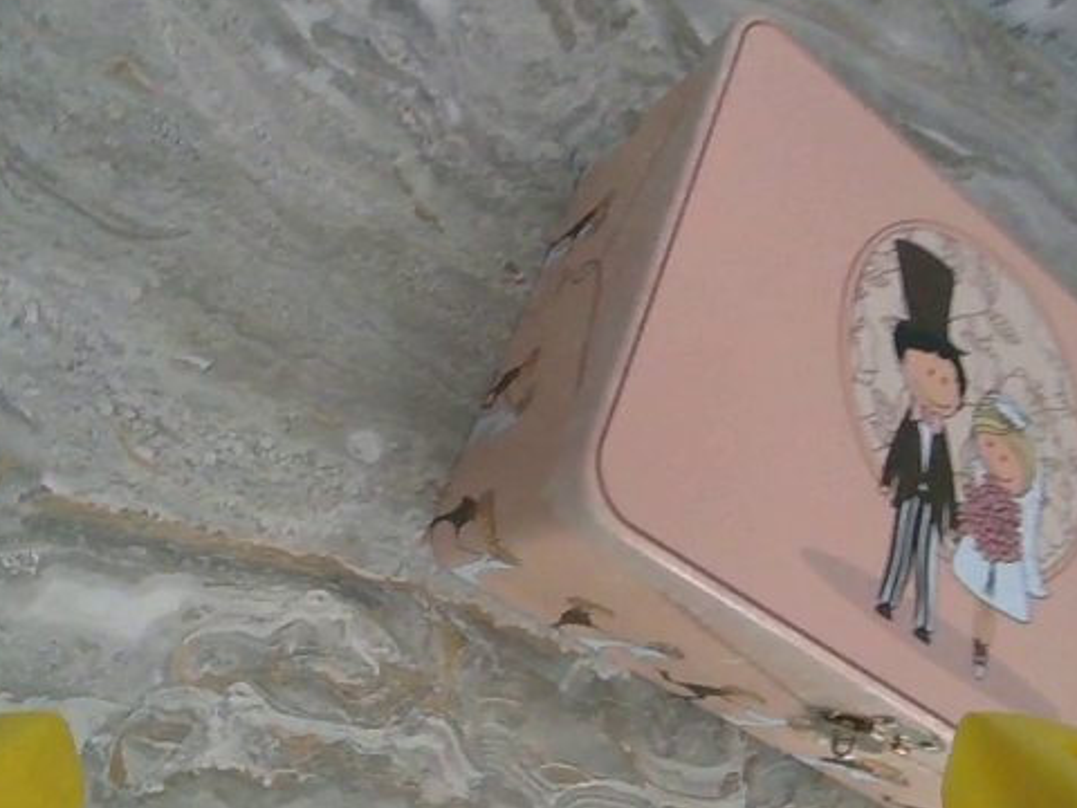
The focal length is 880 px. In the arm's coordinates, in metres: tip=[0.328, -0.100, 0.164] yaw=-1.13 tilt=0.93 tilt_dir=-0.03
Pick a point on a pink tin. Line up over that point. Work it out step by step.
Pink tin: at (808, 454)
Going straight down, the gripper lands at: (185, 746)
Error right in the picture ≈ 0.128 m
Error up in the picture ≈ 0.071 m
Picture right, in the arm's axes = (cos(yaw), sin(yaw)) = (cos(-1.13), sin(-1.13)) = (0.427, -0.904)
Picture up, in the arm's axes = (-sin(yaw), cos(yaw)) = (0.904, 0.427)
Move = error right * picture right + error up * picture up = 0.128 * (0.427, -0.904) + 0.071 * (0.904, 0.427) = (0.119, -0.085) m
Target = tip + move = (0.328, -0.100) + (0.119, -0.085) = (0.447, -0.185) m
Distance to move = sqrt(0.119^2 + (-0.085)^2) = 0.146 m
Lined up already (within 0.02 m)? 0.146 >= 0.02, so no
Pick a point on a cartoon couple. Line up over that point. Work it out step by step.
Cartoon couple: at (992, 530)
Going straight down, the gripper lands at: (185, 746)
Error right in the picture ≈ 0.202 m
Error up in the picture ≈ 0.060 m
Picture right, in the arm's axes = (cos(yaw), sin(yaw)) = (cos(-1.13), sin(-1.13)) = (0.427, -0.904)
Picture up, in the arm's axes = (-sin(yaw), cos(yaw)) = (0.904, 0.427)
Move = error right * picture right + error up * picture up = 0.202 * (0.427, -0.904) + 0.060 * (0.904, 0.427) = (0.140, -0.157) m
Target = tip + move = (0.328, -0.100) + (0.140, -0.157) = (0.468, -0.257) m
Distance to move = sqrt(0.140^2 + (-0.157)^2) = 0.210 m
Lined up already (within 0.02 m)? 0.210 >= 0.02, so no
